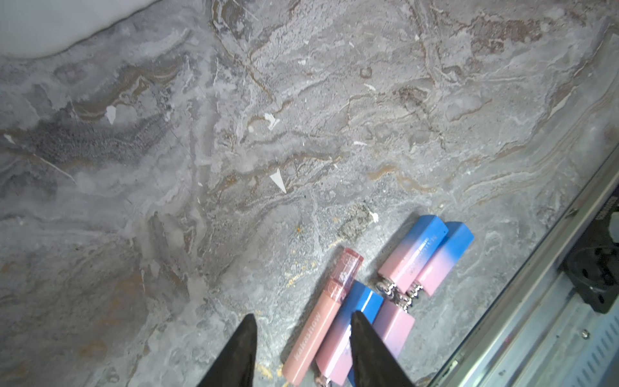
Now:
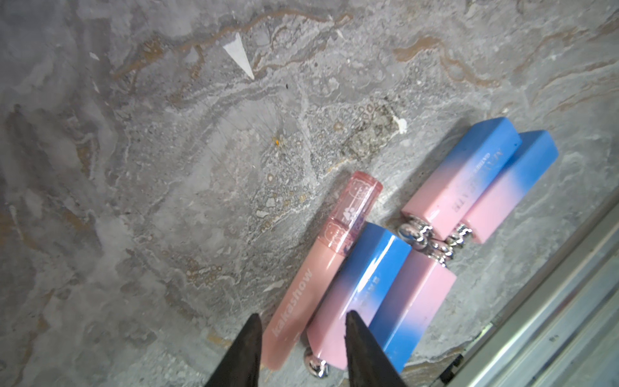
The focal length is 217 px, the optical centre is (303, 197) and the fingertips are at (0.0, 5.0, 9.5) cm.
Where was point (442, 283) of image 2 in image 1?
[405, 325]
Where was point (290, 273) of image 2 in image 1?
[305, 315]
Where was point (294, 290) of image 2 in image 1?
[308, 327]
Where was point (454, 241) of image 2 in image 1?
[412, 294]
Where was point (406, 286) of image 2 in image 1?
[381, 326]
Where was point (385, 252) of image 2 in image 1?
[367, 302]
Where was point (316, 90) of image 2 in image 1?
[322, 198]
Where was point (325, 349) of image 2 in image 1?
[329, 371]
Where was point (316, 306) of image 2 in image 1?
[323, 339]
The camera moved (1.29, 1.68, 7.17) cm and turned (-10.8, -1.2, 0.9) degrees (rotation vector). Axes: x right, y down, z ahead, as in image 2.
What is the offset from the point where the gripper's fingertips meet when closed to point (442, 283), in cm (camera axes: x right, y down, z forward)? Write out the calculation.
Same point in image 1: (405, 325)
Lens distortion: small
With the camera's turn undone = (405, 325) rotated by (10.8, 1.2, -0.9) degrees = (403, 274)
Disparity in x = 403 − 442 = -39 px
Pixels from centre = 403 − 303 = 100 px
Depth = (focal length × move right − pixels from centre × move ahead) / disparity = (217 × 1.29 − 100 × 7.17) / (-39) = (279.93 − 717) / (-39) = -437.07 / (-39) = 11.2 cm
Right of the camera ≈ 7.2 cm
Down from the camera ≈ 4.2 cm
From the fingertips = (right, down, depth) − fingertips = (7.2, 4.2, 11.2) − (0.0, 5.0, 9.5) = (7.2, -0.8, 1.7) cm
Is that point where the fingertips would close? no
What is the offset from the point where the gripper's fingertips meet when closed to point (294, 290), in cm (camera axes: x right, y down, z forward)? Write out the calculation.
Same point in image 1: (308, 327)
Lens distortion: small
With the camera's turn undone = (308, 327) rotated by (10.8, 1.2, -0.9) degrees = (313, 276)
Disparity in x = 313 − 294 = 19 px
Pixels from centre = 313 − 303 = 10 px
Depth = (focal length × move right − pixels from centre × move ahead) / disparity = (217 × 1.29 − 10 × 7.17) / 19 = (279.93 − 71.7) / 19 = 208.23 / 19 = 11.0 cm
Right of the camera ≈ -0.5 cm
Down from the camera ≈ 4.4 cm
From the fingertips = (right, down, depth) − fingertips = (-0.5, 4.4, 11.0) − (0.0, 5.0, 9.5) = (-0.5, -0.6, 1.5) cm
Is that point where the fingertips would close? no
